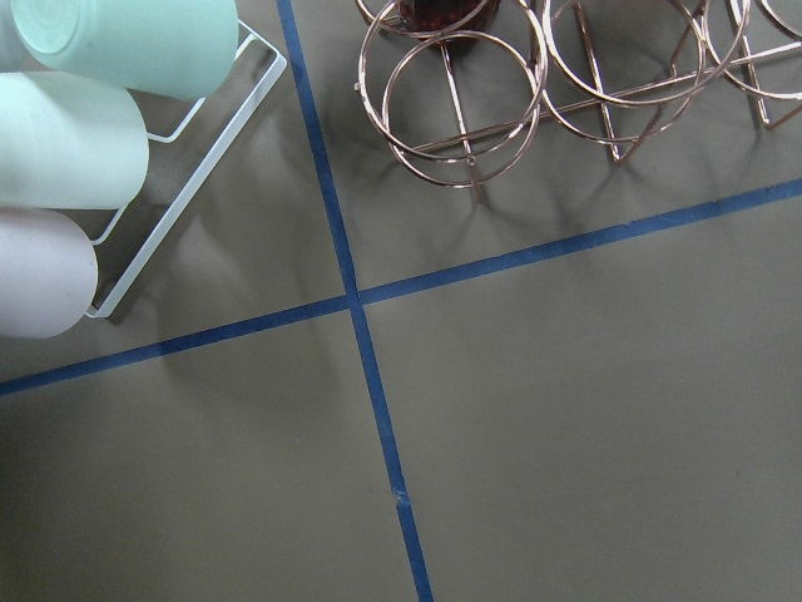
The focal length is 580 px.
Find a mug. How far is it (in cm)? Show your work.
Location: (159, 47)
Opposite edges: (29, 50), (234, 50)
Apparent size = 234 - 29 = 205 px
Real size ≈ 9.6 cm
Depth = focal length × real size / apparent size = 580 × 9.6 / 205 = 27.2 cm
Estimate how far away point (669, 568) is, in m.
0.361
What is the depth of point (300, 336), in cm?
40.3
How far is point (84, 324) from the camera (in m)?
0.431
